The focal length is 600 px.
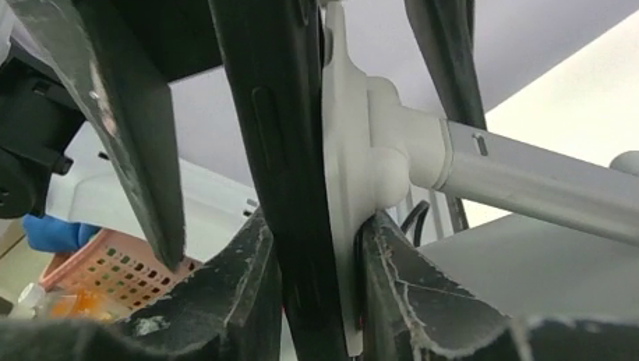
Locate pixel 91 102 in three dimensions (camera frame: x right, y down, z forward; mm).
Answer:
(-62, -21, 163)

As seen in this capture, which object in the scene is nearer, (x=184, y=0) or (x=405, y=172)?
(x=405, y=172)

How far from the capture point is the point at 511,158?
0.503ft

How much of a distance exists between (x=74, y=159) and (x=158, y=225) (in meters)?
0.254

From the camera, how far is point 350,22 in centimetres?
66.8

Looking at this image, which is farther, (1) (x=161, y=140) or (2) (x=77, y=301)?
(2) (x=77, y=301)

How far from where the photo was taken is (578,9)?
65.3 centimetres

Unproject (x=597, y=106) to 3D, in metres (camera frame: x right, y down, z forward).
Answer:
(0.259, -0.069, 0.551)

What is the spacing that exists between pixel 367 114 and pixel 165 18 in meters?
0.093

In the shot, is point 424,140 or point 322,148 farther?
point 424,140

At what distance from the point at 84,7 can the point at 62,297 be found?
736 mm

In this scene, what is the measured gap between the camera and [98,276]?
830 millimetres

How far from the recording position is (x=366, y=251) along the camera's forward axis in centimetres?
11.3

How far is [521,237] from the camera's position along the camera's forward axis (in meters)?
0.178

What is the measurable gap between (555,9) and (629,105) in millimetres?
181

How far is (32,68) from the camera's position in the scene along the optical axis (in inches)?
15.85

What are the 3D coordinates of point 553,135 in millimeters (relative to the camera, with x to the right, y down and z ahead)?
(224, -43, 571)

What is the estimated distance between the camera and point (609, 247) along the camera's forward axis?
167 millimetres

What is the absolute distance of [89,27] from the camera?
16.0cm

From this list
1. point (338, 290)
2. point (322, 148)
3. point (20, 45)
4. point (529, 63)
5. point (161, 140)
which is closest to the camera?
point (338, 290)

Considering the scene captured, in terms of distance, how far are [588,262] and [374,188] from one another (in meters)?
0.075

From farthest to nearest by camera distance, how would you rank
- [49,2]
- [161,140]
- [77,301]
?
[77,301]
[161,140]
[49,2]

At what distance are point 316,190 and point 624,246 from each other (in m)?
0.099
